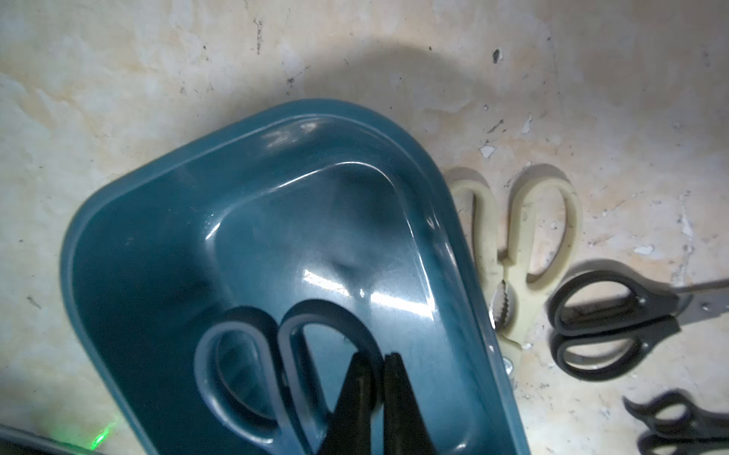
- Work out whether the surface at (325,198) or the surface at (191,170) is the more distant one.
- the surface at (325,198)
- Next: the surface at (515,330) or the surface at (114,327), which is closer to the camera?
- the surface at (114,327)
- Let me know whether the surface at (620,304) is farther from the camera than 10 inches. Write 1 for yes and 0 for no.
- 0
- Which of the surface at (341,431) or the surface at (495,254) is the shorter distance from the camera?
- the surface at (341,431)
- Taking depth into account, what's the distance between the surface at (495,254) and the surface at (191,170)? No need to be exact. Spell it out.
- six inches
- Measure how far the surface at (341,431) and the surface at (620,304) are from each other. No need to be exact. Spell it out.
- seven inches
